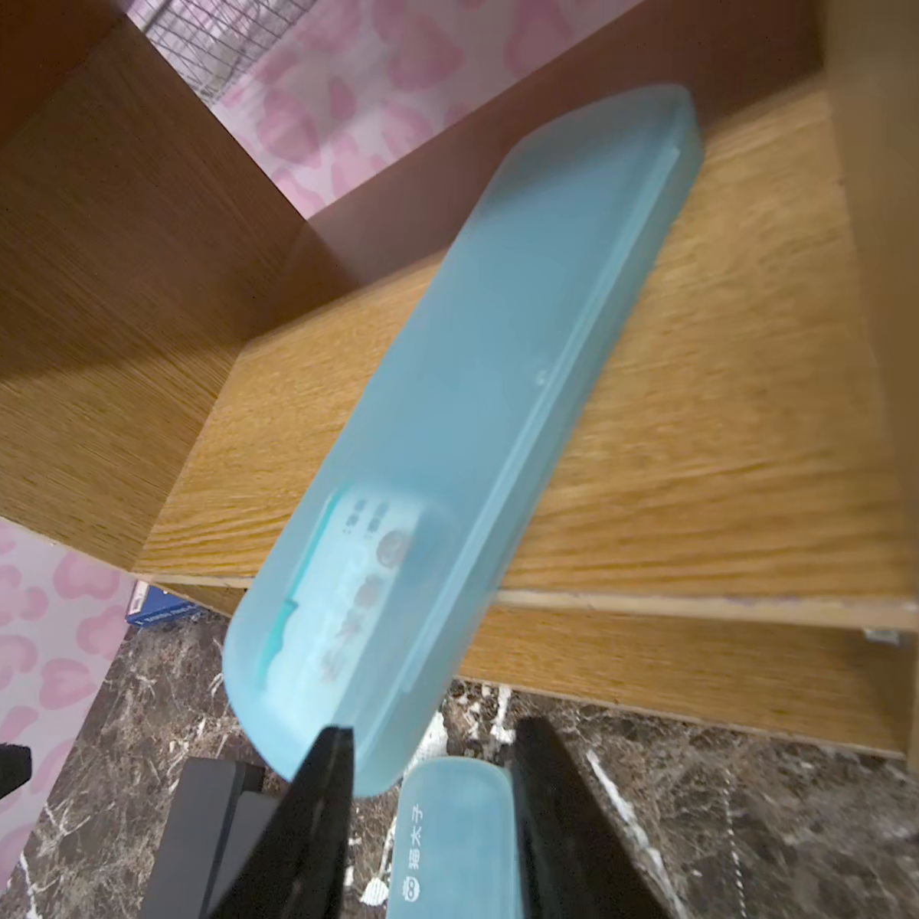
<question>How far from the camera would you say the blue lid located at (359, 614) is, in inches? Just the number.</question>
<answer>5.1</answer>
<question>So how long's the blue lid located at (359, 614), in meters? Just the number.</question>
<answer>0.214</answer>
